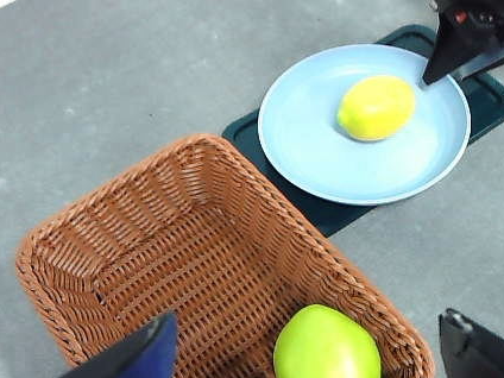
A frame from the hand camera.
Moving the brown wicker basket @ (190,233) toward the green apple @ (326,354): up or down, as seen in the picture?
down
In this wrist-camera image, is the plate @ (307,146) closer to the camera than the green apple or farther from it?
farther
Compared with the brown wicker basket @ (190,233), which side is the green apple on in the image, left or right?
right
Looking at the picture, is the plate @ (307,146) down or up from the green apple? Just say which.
up
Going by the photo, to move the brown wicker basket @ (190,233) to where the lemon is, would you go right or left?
right
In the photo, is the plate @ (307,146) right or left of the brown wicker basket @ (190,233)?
right
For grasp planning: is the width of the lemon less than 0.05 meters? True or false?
False.
